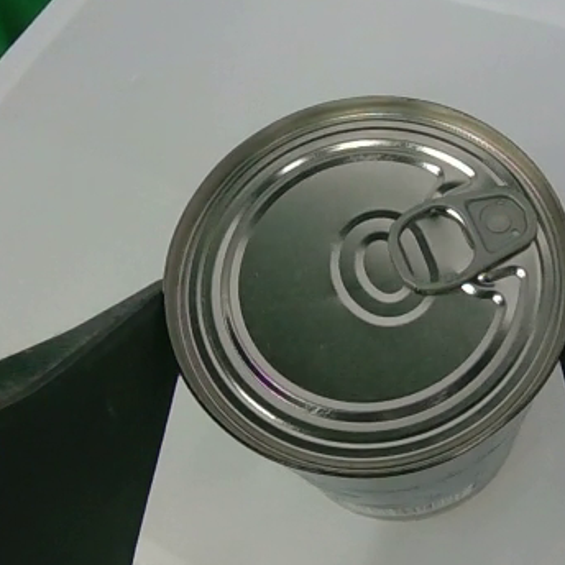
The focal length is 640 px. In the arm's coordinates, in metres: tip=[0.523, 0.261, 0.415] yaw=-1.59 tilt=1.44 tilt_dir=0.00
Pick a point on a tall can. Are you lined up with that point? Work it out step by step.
Tall can: pixel (370, 275)
Where the gripper would land if it went straight down: (368, 299)
Offset right in the picture ≈ 0.004 m
Offset up in the picture ≈ -0.006 m (measured in the arm's xy plane; from this camera angle, the point appears above the landing spot)
Picture right, in the arm's axes = (cos(yaw), sin(yaw)) = (cos(-1.59), sin(-1.59)) = (-0.019, -1.000)
Picture up, in the arm's axes = (-sin(yaw), cos(yaw)) = (1.000, -0.019)
Move = offset right * picture right + offset up * picture up = 0.004 * (-0.019, -1.000) + (-0.006) * (1.000, -0.019) = (-0.006, -0.004) m
New position = tip + move = (0.523, 0.261) + (-0.006, -0.004) = (0.517, 0.257) m
Length of the move = sqrt((-0.006)^2 + (-0.004)^2) = 0.007 m
Lined up (within 0.02 m)? 0.007 < 0.02, so yes
